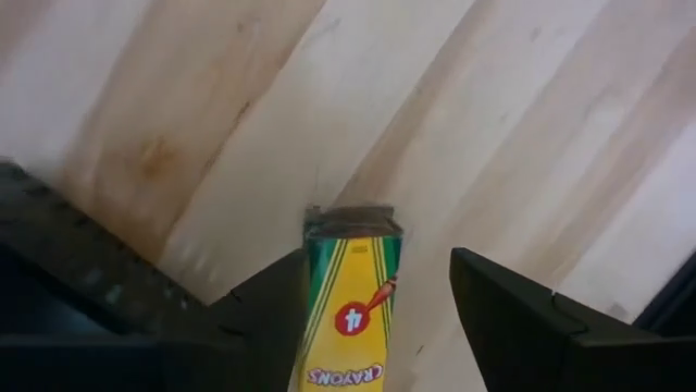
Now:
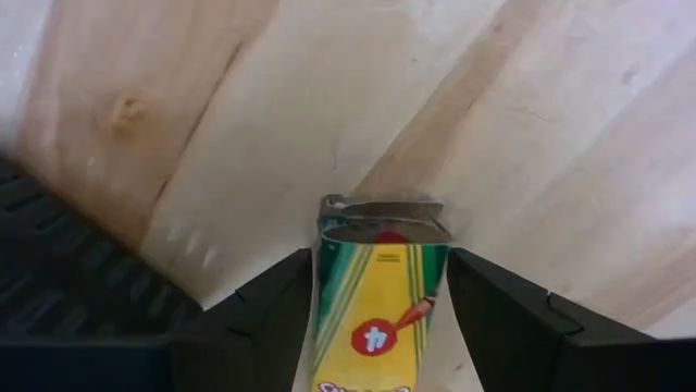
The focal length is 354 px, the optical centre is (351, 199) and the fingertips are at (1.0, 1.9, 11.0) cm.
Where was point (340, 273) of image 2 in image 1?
[324, 265]
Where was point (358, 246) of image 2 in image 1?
[337, 240]
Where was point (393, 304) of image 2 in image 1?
[364, 288]
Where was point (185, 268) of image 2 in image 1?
[194, 279]
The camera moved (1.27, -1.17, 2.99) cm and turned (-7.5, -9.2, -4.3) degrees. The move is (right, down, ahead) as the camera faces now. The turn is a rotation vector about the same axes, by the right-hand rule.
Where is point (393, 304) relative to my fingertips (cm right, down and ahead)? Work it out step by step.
In image 1: (364, 288)
Lens distortion: small
With the camera's turn undone = (364, 288) rotated by (7.5, 9.2, 4.3) degrees = (416, 244)
Parallax in y = 244 - 304 = -60 px
Pixels from centre = 244 - 199 = 45 px
Depth = (focal length * move down - pixels from centre * move ahead) / parallax = (354 * (-1.17) - 45 * 2.99) / (-60) = (-414.18 - 134.55) / (-60) = -548.73 / (-60) = 9.1 cm
Right of the camera = (x - centre x) * depth / focal length = (393 - 351) * 9.1 / 354 = 1.1 cm
Down from the camera = (y - centre y) * depth / focal length = (304 - 199) * 9.1 / 354 = 2.7 cm
Offset = (right, down, depth) - fingertips = (1.1, 2.7, 9.1) - (1.0, 1.9, 11.0) = (0.1, 0.8, -1.9) cm
If I closed now, would that point be between the fingertips? yes
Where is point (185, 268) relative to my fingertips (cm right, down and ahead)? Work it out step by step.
In image 1: (194, 279)
Lens distortion: small
With the camera's turn undone = (194, 279) rotated by (7.5, 9.2, 4.3) degrees = (257, 219)
Parallax in x = 257 - 185 = 72 px
Pixels from centre = 257 - 351 = -94 px
Depth = (focal length * move right - pixels from centre * move ahead) / parallax = (354 * 1.27 - (-94) * 2.99) / 72 = (449.58 - (-281.06)) / 72 = 730.64 / 72 = 10.1 cm
Right of the camera = (x - centre x) * depth / focal length = (185 - 351) * 10.1 / 354 = -4.7 cm
Down from the camera = (y - centre y) * depth / focal length = (268 - 199) * 10.1 / 354 = 2.0 cm
Offset = (right, down, depth) - fingertips = (-4.7, 2.0, 10.1) - (1.0, 1.9, 11.0) = (-5.7, 0.1, -0.9) cm
If I closed now, would that point be between the fingertips? no
